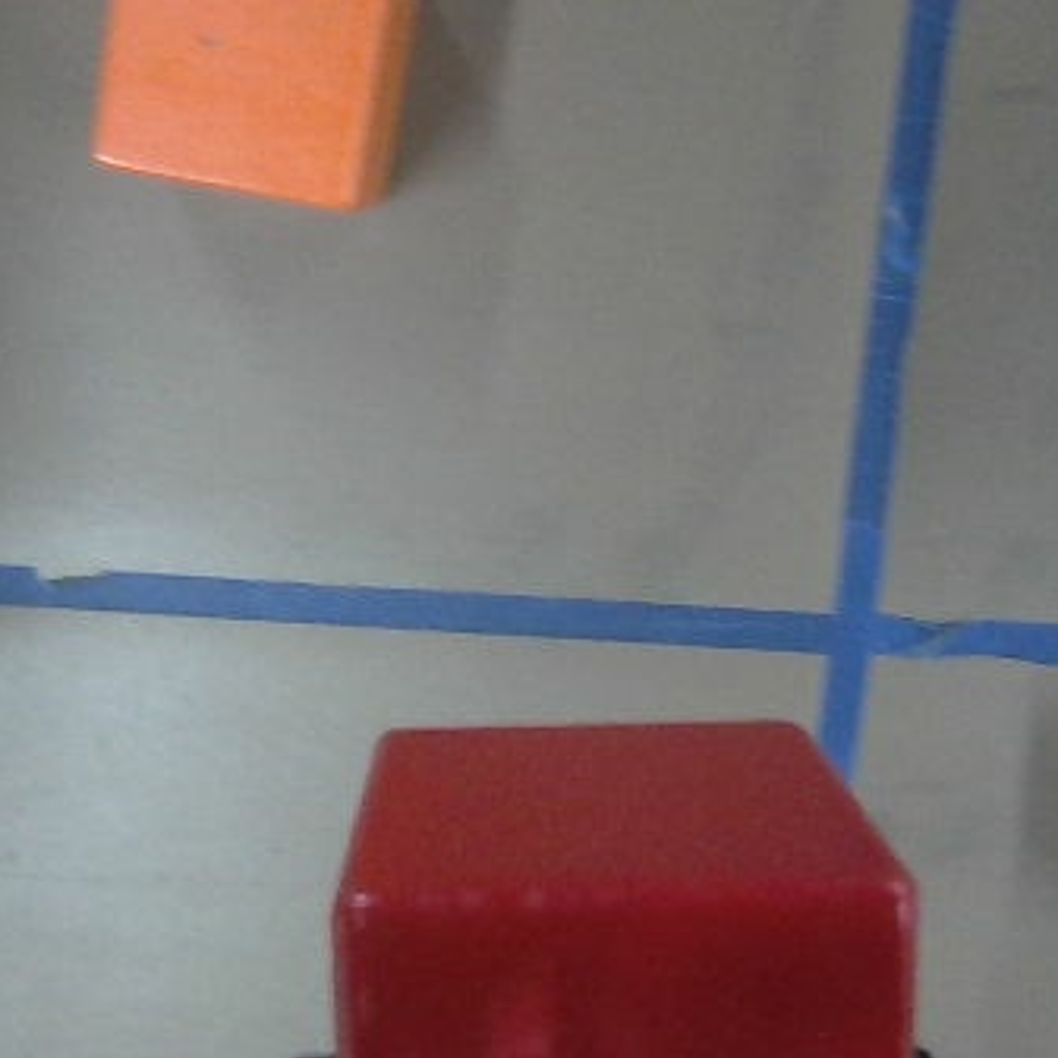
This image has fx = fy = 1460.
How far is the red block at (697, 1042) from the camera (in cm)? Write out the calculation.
Physical size: about 5.0 cm
Opposite edges: (341, 1042), (908, 1042)
Apparent size = 908 - 341 = 567 px
Depth = focal length * physical size / apparent size = 1460 * 5.0 / 567 = 12.9 cm
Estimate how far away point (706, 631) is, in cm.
34.0
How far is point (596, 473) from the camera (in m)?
0.331
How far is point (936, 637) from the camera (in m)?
0.339
